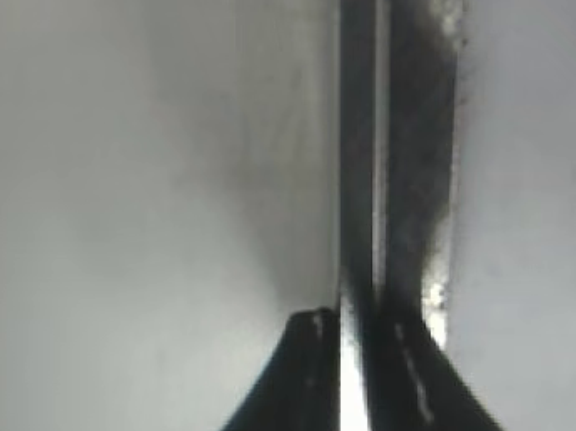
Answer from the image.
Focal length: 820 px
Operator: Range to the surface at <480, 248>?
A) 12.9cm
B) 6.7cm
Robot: A
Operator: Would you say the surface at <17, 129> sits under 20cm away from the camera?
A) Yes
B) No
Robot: A
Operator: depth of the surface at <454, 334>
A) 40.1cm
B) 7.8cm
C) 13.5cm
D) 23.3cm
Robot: C
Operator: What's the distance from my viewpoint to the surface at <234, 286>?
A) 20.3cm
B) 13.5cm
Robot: B
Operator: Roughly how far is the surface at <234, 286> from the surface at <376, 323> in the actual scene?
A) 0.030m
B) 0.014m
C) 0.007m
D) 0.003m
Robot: A
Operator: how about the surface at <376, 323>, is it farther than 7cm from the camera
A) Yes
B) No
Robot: A
